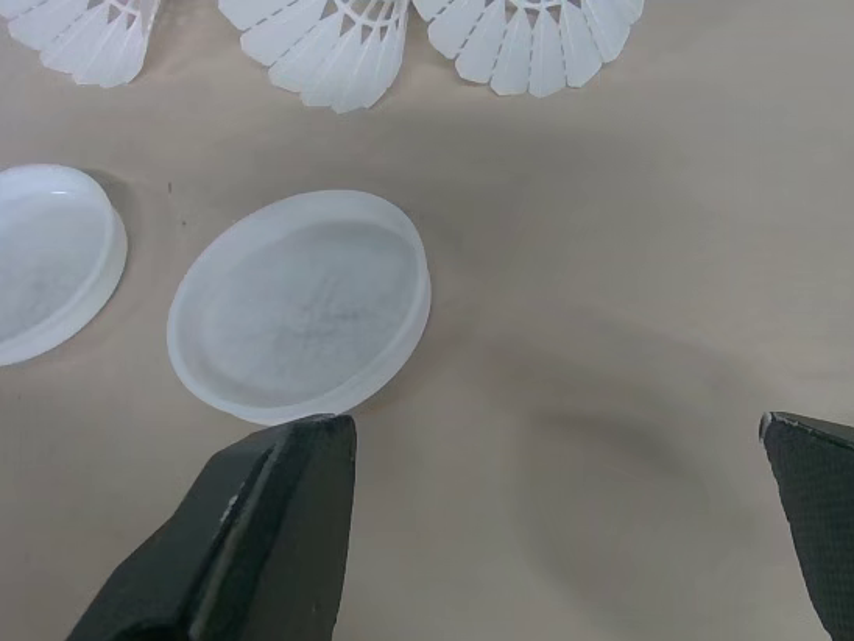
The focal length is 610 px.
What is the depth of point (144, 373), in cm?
15.3
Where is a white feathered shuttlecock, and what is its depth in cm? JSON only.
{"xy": [91, 39], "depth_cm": 22.5}
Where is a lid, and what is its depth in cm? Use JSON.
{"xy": [299, 312], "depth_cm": 14.7}
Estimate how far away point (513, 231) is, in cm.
14.7
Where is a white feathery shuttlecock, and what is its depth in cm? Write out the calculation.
Location: (538, 47)
Edge pixels: (437, 48), (622, 48)
Apparent size = 622 - 437 = 185 px
Physical size ≈ 5.6 cm
Distance = focal length * physical size / apparent size = 610 * 5.6 / 185 = 18.5 cm
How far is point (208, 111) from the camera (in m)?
0.195
